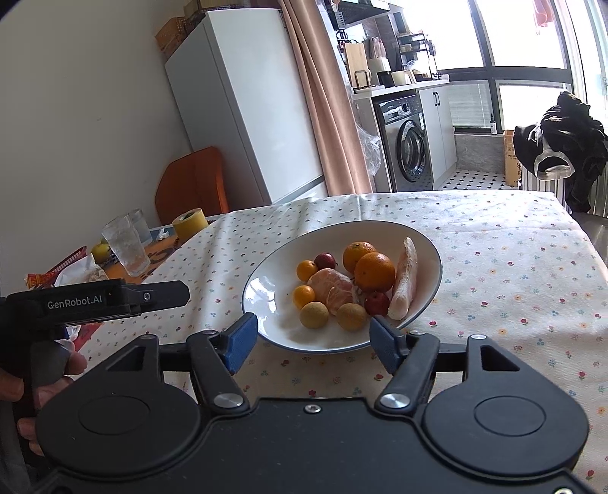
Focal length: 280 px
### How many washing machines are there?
There is one washing machine.

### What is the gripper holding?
Nothing.

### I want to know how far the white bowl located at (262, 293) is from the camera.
approx. 31.2 centimetres

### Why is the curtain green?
The curtain isn't green; it's a pinkish-brown color.

